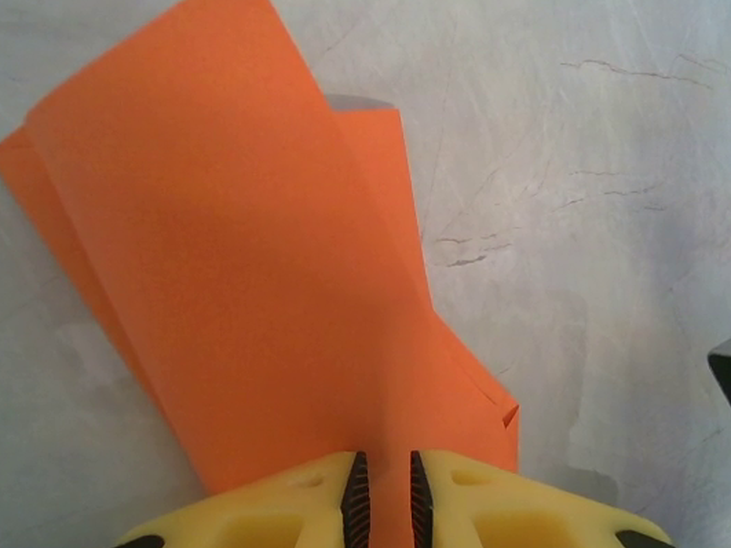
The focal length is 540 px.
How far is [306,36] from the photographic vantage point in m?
0.087

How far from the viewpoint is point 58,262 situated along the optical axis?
0.069 metres

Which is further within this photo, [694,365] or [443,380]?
[694,365]

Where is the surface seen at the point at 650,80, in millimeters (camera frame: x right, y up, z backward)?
(78, 53, -143)

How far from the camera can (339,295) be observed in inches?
3.58

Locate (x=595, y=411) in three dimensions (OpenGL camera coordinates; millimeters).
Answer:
(58, -35, -134)

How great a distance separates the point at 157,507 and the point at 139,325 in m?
0.026

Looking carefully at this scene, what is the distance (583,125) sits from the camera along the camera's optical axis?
0.127 metres

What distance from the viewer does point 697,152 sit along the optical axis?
15.9cm

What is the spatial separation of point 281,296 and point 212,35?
0.040 metres

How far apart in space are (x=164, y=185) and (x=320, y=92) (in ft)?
0.094

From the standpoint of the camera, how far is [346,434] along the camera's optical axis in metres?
0.094

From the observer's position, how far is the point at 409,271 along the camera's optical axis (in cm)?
10.0

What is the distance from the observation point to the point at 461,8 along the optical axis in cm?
10.5

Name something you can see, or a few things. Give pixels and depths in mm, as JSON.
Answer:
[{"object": "orange paper", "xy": [252, 259], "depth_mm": 83}]

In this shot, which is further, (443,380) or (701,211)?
(701,211)

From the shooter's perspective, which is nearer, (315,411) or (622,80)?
(315,411)

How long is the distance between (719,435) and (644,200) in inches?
3.50
